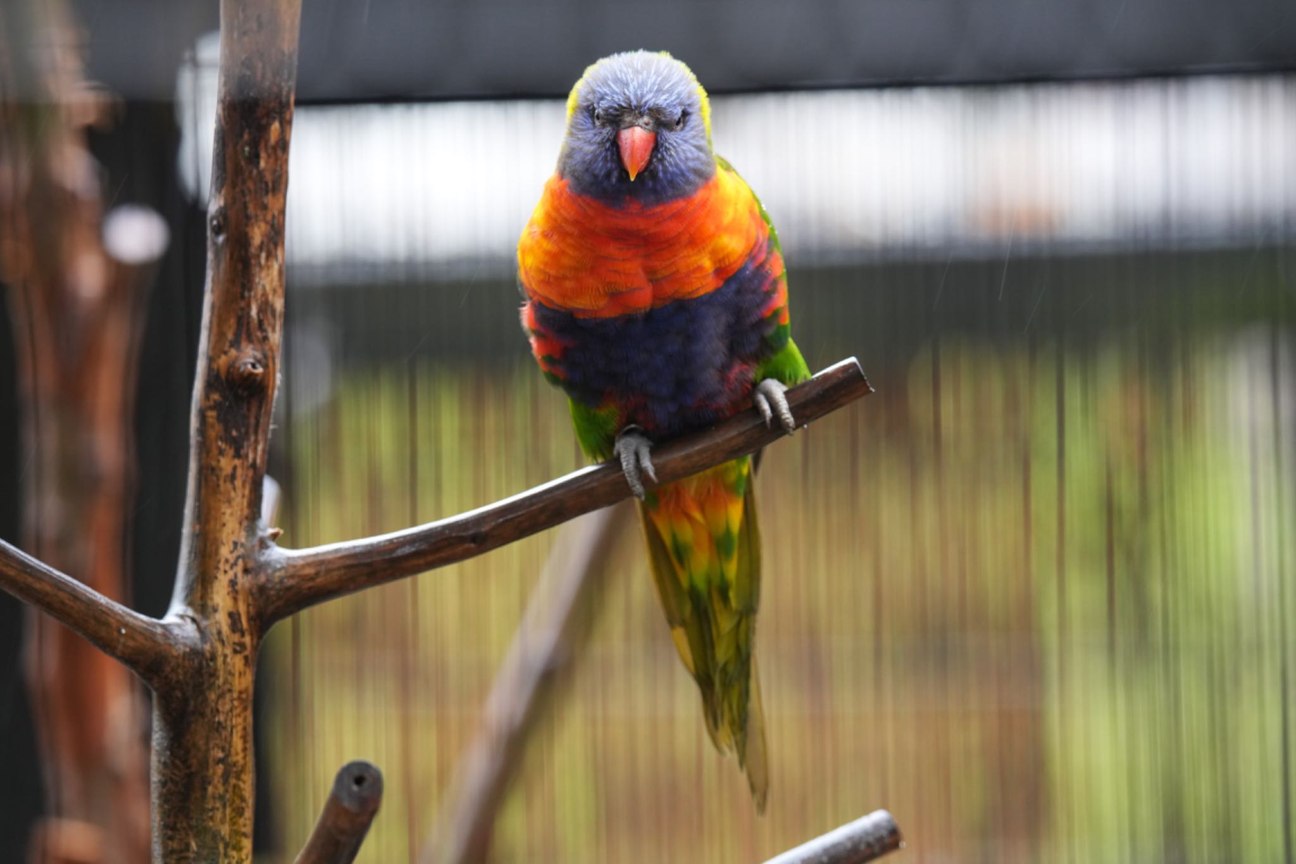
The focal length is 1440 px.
- Is the camera closer to the thin wooden branch at pixel (528, 508) than to pixel (1205, 276)?
- yes
- Is the camera closer to the rainbow lorikeet than to pixel (262, 178)?
- no
- Is the camera closer to pixel (739, 306) than to pixel (1126, 507)?
- yes
